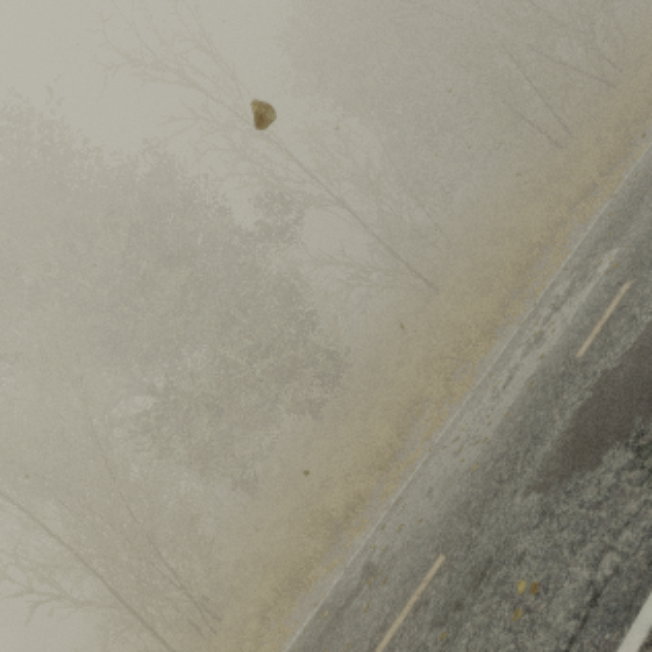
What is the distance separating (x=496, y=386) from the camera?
40.5ft

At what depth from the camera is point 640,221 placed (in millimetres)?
12013

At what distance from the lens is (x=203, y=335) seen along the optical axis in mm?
23695

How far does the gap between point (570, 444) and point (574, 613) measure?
8.21 feet

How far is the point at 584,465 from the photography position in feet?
26.1

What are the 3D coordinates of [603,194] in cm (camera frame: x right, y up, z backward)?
(632, 309, -1583)

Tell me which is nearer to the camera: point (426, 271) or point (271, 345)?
point (271, 345)

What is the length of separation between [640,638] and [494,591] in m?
2.12

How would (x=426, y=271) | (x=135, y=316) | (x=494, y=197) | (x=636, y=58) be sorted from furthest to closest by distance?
(x=426, y=271), (x=494, y=197), (x=636, y=58), (x=135, y=316)

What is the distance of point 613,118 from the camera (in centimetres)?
1868

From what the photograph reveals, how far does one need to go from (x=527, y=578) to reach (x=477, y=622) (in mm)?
733

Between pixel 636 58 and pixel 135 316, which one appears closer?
pixel 135 316

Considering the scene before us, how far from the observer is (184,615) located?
1611 cm

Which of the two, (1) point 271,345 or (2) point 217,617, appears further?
(1) point 271,345

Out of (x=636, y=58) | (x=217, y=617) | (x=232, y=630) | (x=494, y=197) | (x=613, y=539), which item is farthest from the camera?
(x=494, y=197)

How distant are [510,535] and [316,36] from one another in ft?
108

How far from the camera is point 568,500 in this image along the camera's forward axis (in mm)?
7742

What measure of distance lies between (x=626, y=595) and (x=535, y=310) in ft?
27.1

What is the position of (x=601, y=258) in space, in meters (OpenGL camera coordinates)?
(4.88, 1.25, -12.39)

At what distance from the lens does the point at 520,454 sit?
30.9 feet

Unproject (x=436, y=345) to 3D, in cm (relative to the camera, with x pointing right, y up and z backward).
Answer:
(299, -48, -1898)

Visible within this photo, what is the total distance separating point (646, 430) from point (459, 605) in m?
2.88
